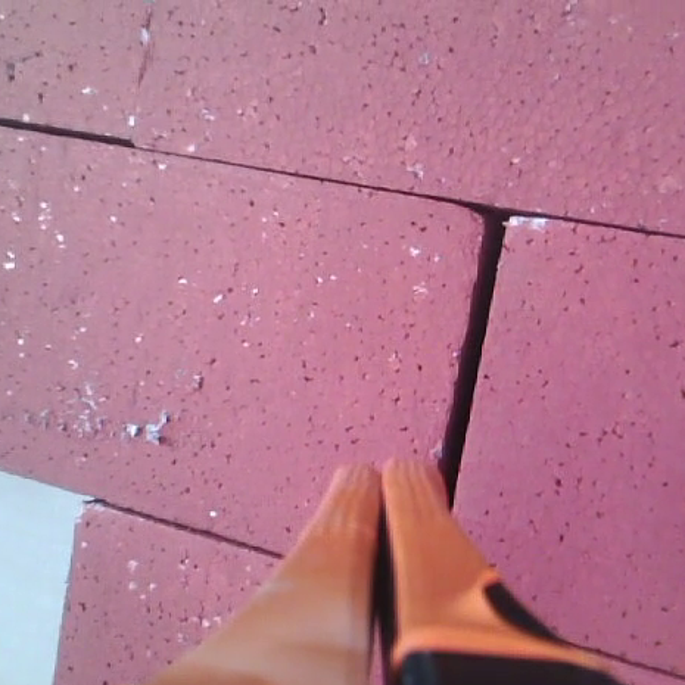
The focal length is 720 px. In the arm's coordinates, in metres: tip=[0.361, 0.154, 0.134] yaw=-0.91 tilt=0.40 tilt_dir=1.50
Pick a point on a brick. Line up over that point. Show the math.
Brick: at (660, 486)
Where the gripper would land: (482, 399)
Gap right in the picture ~ 0.051 m
Gap up in the picture ~ -0.021 m
Picture right, in the arm's axes = (cos(yaw), sin(yaw)) = (cos(-0.91), sin(-0.91)) = (0.614, -0.790)
Picture up, in the arm's axes = (-sin(yaw), cos(yaw)) = (0.790, 0.614)
Move = gap right * picture right + gap up * picture up = 0.051 * (0.614, -0.790) + (-0.021) * (0.790, 0.614) = (0.015, -0.053) m
Target = tip + move = (0.361, 0.154) + (0.015, -0.053) = (0.376, 0.101) m
Length of the move = sqrt(0.015**2 + (-0.053)**2) = 0.055 m
Lined up already (within 0.02 m)? 0.055 >= 0.02, so no
